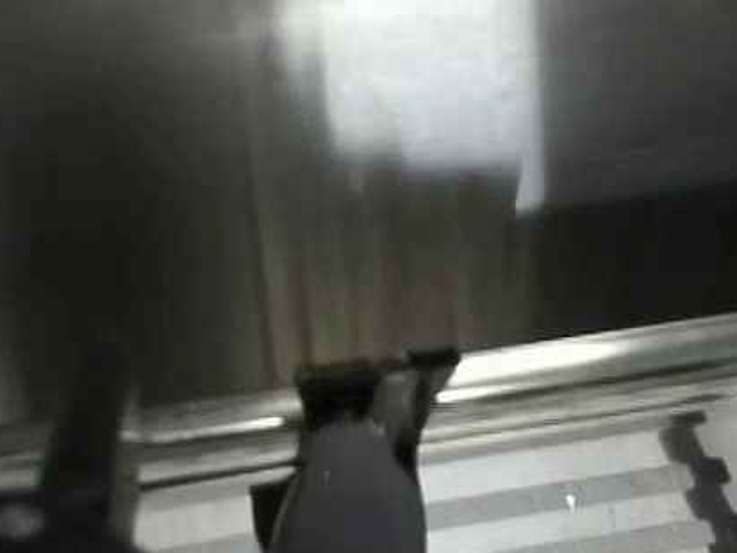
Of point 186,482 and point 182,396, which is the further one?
point 182,396

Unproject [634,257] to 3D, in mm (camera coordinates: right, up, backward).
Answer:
(52, 4, -268)

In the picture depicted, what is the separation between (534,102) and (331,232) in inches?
1.74

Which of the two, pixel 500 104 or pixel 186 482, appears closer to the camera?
pixel 186 482

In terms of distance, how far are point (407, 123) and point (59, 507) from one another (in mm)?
127

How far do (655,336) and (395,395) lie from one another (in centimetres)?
4.8

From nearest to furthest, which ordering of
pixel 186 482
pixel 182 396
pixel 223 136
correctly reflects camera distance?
pixel 186 482 < pixel 223 136 < pixel 182 396

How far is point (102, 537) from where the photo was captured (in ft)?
0.370

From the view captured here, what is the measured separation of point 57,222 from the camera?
0.229m

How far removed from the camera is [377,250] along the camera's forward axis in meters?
0.251

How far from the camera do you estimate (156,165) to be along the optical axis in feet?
0.734

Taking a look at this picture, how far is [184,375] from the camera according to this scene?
26.6 cm

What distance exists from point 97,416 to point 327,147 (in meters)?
0.105

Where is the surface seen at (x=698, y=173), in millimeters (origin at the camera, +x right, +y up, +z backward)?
(61, 19, -254)

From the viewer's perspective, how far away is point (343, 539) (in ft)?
0.611

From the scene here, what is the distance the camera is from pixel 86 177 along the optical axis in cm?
22.2

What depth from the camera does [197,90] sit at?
0.214 metres

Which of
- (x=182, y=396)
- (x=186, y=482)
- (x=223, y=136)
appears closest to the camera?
(x=186, y=482)

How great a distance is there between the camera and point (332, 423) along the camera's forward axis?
0.184m

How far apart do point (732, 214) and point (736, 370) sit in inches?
2.53

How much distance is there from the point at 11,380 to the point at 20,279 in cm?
2.9

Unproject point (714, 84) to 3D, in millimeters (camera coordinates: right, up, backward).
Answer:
(61, 34, -239)
